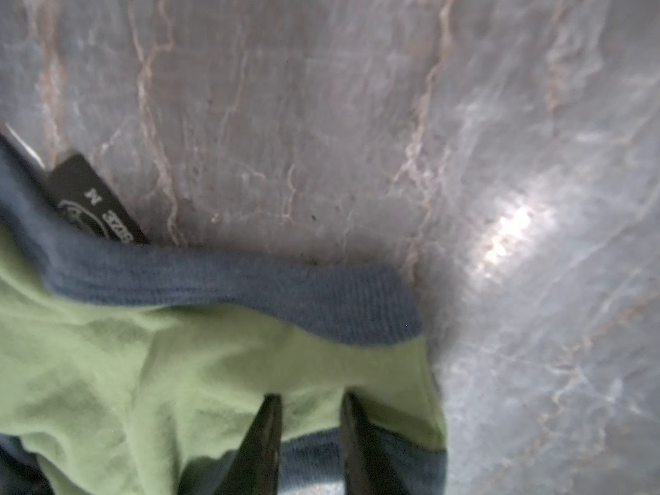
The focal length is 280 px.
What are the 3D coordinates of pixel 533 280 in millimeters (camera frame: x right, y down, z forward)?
(48, 7, 69)

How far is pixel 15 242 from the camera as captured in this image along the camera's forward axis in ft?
0.278

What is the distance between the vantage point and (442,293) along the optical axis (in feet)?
0.246

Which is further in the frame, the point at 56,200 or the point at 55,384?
the point at 55,384

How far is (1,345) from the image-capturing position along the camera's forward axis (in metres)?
0.105

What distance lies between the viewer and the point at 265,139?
6.8 centimetres

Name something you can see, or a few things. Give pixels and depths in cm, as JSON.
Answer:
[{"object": "black label", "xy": [96, 201], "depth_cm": 8.2}, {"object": "glossy counter", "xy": [360, 128], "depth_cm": 6.3}]

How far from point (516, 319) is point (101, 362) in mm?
138

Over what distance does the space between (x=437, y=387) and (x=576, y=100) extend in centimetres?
7.4

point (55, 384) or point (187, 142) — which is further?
point (55, 384)

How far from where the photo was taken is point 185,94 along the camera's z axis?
0.067 metres

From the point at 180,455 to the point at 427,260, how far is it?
0.119 meters

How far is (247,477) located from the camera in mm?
60

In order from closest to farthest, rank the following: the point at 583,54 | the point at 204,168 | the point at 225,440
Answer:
the point at 583,54 < the point at 204,168 < the point at 225,440

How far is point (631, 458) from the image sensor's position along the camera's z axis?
8.3 cm

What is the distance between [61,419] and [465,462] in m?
0.165

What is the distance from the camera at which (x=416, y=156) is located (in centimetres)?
6.3

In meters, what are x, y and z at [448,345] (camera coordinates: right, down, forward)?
(0.033, 0.026, 0.080)
